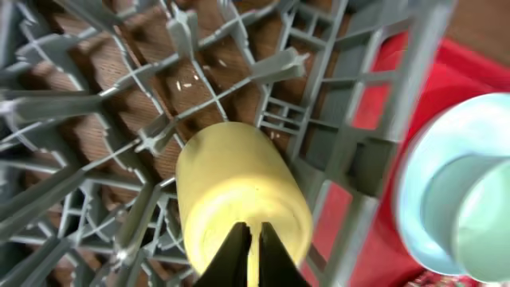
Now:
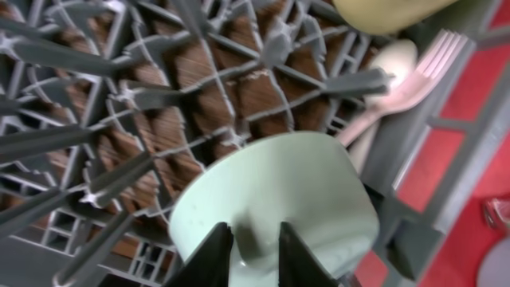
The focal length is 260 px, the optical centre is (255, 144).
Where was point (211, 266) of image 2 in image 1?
on the gripper
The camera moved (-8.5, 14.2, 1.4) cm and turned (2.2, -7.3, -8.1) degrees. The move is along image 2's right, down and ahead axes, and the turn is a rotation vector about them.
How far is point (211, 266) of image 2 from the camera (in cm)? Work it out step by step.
In image 1: it moves with the camera, so can't triangulate
Depth by eye ≈ 6.5 cm
